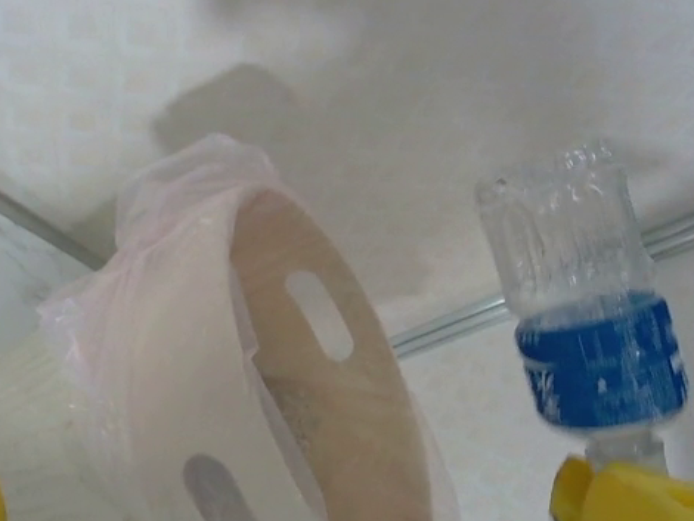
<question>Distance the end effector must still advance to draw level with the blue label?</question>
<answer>Looks like 13.0 cm.</answer>
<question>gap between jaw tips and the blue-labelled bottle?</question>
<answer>19.5 cm, roughly.</answer>
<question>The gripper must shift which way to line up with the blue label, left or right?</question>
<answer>I'm going with right.</answer>
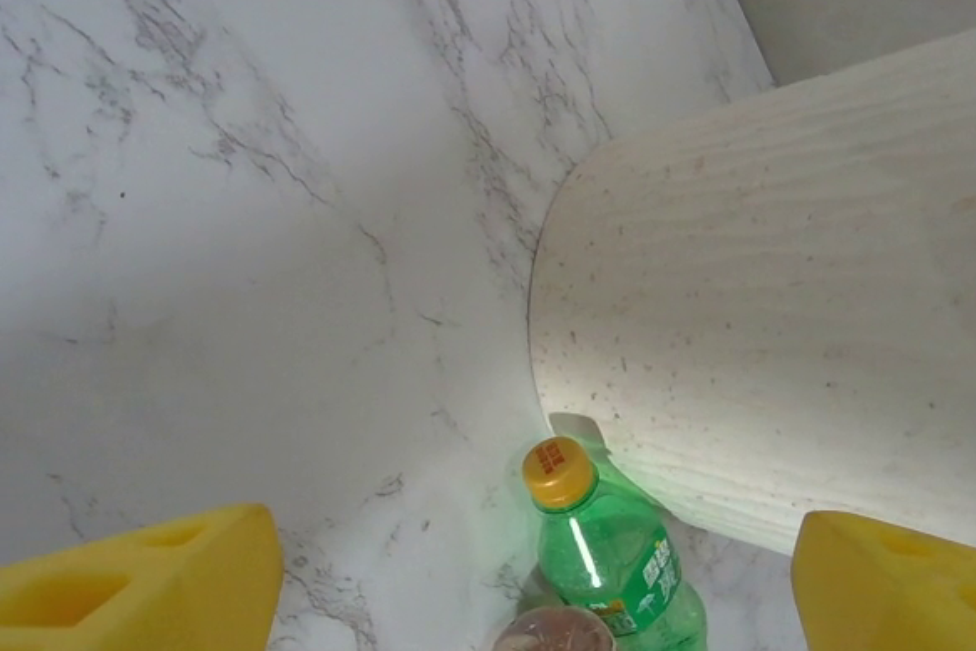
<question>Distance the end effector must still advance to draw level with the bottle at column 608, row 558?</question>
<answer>Looks like 14.2 cm.</answer>
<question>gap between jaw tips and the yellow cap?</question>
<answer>19.1 cm, roughly.</answer>
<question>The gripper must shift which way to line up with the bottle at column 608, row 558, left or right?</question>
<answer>I'm going with right.</answer>
